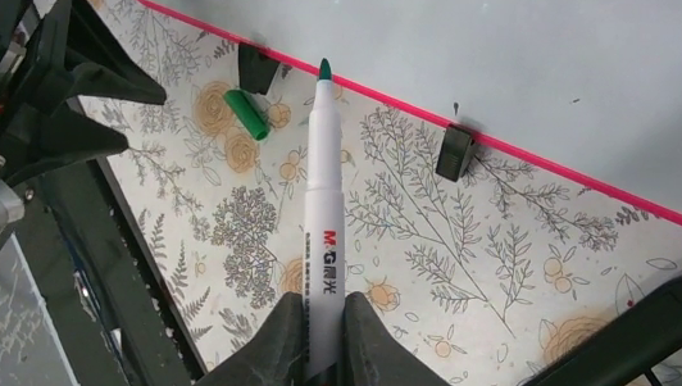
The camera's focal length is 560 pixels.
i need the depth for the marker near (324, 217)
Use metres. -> It's 0.132m away.
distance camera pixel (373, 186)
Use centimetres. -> Maybe 34.3cm.
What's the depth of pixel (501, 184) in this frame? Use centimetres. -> Close to 30.6cm.
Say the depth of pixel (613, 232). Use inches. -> Roughly 11.0in from the viewpoint.
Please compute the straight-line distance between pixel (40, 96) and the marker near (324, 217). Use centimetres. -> Straight line: 18.2cm.
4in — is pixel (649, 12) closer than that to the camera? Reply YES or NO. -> NO
